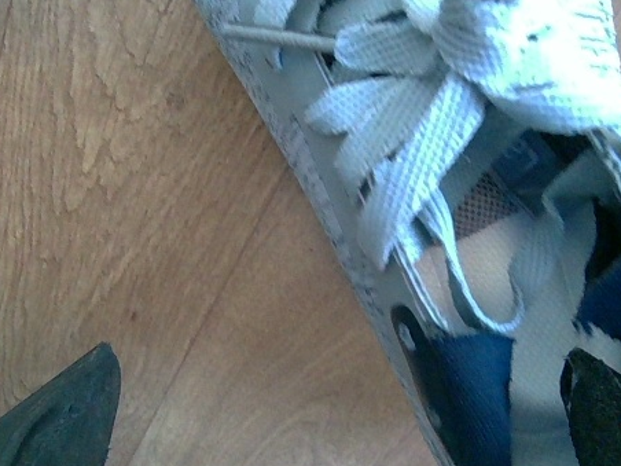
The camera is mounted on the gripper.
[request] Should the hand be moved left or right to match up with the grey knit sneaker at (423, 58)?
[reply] right
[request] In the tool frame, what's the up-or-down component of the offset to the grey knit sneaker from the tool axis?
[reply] up by 0.053 meters
